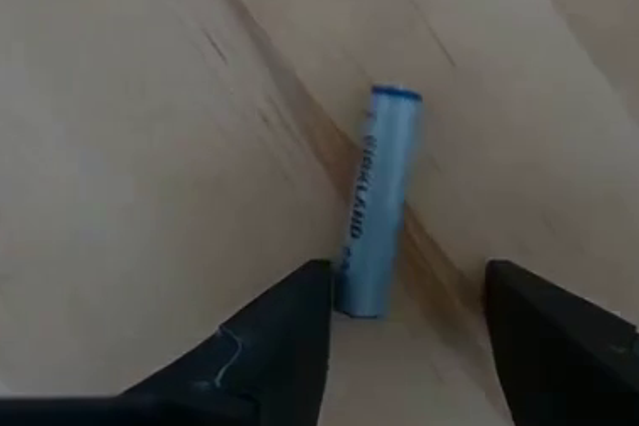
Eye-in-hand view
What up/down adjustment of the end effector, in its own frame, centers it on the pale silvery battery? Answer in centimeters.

up: 1.8 cm

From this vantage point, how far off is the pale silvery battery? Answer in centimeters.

10.0 cm

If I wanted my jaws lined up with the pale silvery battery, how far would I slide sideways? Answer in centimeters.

left: 0.7 cm

